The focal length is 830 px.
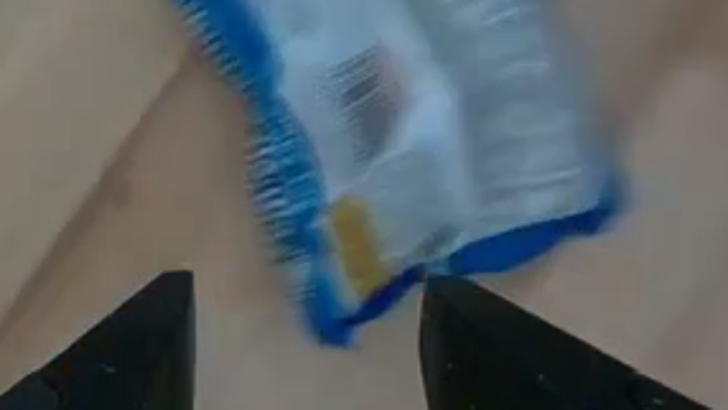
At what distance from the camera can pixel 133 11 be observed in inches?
10.39

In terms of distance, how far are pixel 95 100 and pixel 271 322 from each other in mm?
94

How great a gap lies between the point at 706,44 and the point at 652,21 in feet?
0.070

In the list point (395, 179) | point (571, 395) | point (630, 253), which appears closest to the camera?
point (571, 395)

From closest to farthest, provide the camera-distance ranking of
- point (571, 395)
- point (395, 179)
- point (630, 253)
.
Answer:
point (571, 395), point (395, 179), point (630, 253)

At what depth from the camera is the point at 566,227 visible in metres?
0.286

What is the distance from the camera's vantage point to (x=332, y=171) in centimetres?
24.4

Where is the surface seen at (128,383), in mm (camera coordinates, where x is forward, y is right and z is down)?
(71, -21, 16)

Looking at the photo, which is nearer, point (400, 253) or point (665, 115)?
point (400, 253)

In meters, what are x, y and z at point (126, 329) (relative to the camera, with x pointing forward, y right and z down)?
(0.083, -0.025, 0.013)

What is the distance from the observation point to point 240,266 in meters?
0.272

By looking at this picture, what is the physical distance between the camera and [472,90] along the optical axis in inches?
9.65

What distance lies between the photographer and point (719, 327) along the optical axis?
31.1cm

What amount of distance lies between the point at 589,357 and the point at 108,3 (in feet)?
0.733

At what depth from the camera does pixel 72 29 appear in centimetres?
25.9

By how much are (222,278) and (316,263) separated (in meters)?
0.039

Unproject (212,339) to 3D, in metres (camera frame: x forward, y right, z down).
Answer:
(0.270, -0.051, 0.045)

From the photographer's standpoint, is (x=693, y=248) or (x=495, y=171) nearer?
(x=495, y=171)

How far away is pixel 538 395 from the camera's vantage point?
7.5 cm

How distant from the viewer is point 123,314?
0.288 ft

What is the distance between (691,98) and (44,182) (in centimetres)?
22.6

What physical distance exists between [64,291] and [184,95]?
0.248 feet
